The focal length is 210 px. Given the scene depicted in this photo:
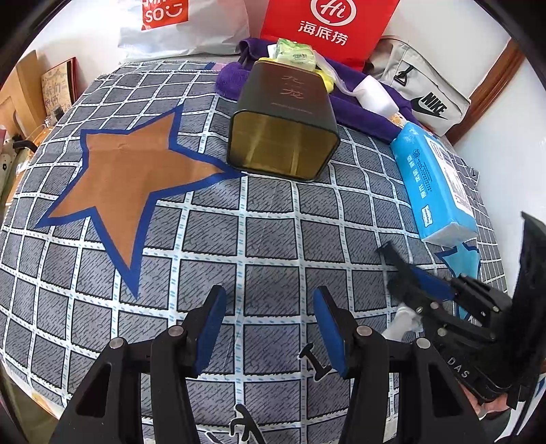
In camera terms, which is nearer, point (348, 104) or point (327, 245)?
point (327, 245)

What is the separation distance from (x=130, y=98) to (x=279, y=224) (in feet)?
0.82

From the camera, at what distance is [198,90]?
206 mm

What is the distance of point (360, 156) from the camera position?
0.22 meters

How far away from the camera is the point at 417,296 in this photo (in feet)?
0.43

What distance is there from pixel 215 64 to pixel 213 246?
1.026 feet

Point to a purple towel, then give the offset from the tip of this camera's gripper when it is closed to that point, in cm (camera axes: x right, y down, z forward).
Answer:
[361, 109], offset (11.8, -19.8, 8.3)

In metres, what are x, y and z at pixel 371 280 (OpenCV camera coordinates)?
(0.086, 0.036, 0.160)

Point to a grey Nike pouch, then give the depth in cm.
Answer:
(423, 95), 30.3 cm

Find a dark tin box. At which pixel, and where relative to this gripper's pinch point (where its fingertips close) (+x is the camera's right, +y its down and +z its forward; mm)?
[285,129], offset (11, -109, 1)

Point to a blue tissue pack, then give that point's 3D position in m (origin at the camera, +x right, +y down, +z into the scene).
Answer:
(433, 184), at (0.182, -0.058, 0.175)

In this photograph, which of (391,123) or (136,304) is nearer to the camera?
(136,304)

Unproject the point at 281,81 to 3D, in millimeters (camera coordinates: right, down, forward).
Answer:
(10, -134, 144)

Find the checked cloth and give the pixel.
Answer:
[238, 232]

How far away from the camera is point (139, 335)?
10.4cm

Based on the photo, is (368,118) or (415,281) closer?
(415,281)

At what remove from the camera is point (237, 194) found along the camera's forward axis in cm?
16.1

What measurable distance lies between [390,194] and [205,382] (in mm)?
249

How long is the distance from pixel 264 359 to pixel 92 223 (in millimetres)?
160

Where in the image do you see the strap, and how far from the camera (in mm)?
(392, 254), 172 mm

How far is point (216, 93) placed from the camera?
0.667 ft

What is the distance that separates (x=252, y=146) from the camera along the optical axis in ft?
0.49

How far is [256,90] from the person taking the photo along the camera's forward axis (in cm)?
13.1
